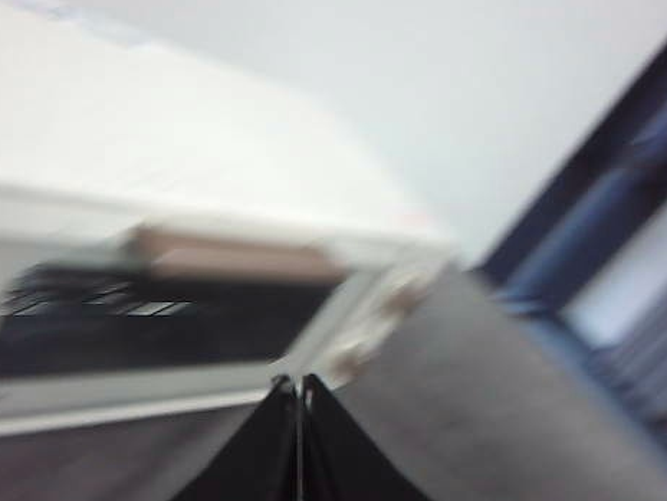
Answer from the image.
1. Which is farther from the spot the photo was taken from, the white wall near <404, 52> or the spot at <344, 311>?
The white wall near <404, 52> is further away.
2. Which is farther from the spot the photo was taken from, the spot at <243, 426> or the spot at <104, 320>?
The spot at <104, 320> is further away.
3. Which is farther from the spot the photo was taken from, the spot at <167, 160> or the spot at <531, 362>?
The spot at <531, 362> is further away.
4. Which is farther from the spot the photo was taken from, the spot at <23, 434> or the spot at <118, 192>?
The spot at <23, 434> is further away.
